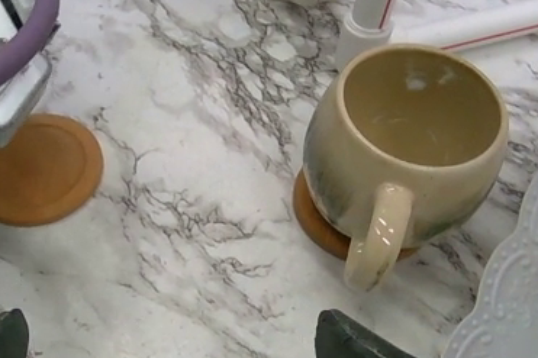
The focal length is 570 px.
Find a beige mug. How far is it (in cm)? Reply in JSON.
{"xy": [406, 141], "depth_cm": 33.0}
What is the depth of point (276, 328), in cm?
32.5
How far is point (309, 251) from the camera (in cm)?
34.9
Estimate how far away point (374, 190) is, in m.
0.28
